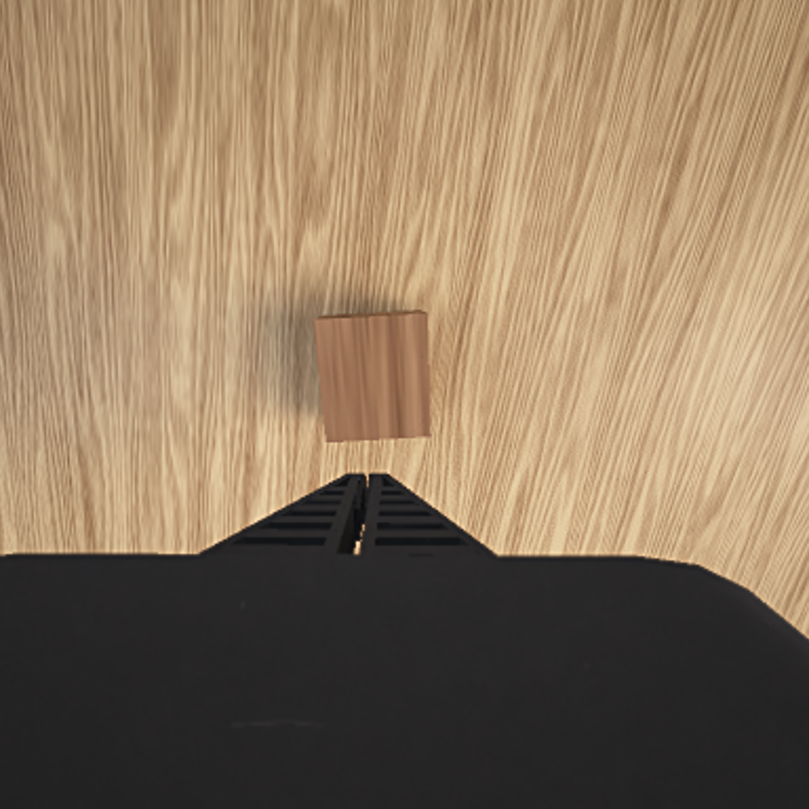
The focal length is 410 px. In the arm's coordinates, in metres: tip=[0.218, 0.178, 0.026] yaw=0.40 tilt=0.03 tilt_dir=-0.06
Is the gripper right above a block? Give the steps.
Block: pixel (373, 376)
Spot straight below the gripper: (373, 419)
Gap right in the picture ≈ 0.001 m
Gap up in the picture ≈ 0.030 m
Picture right, in the arm's axes = (cos(yaw), sin(yaw)) = (cos(0.40), sin(0.40)) = (0.921, 0.389)
Picture up, in the arm's axes = (-sin(yaw), cos(yaw)) = (-0.389, 0.921)
Move = gap right * picture right + gap up * picture up = 0.001 * (0.921, 0.389) + 0.030 * (-0.389, 0.921) = (-0.011, 0.028) m
Target = tip + move = (0.218, 0.178) + (-0.011, 0.028) = (0.207, 0.206) m
Length of the move = sqrt((-0.011)^2 + 0.028^2) = 0.030 m
Lined up (within 0.02 m)? 0.030 >= 0.02, so no
